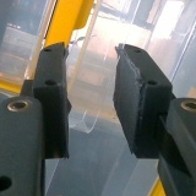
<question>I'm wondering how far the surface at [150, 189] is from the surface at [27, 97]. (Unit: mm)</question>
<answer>121</answer>
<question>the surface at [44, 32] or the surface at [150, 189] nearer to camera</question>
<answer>surface at [44, 32]</answer>
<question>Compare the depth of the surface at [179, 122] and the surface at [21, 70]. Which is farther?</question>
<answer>surface at [21, 70]</answer>
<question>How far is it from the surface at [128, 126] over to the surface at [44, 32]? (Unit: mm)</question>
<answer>63</answer>
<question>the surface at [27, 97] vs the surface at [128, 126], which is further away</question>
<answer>surface at [128, 126]</answer>
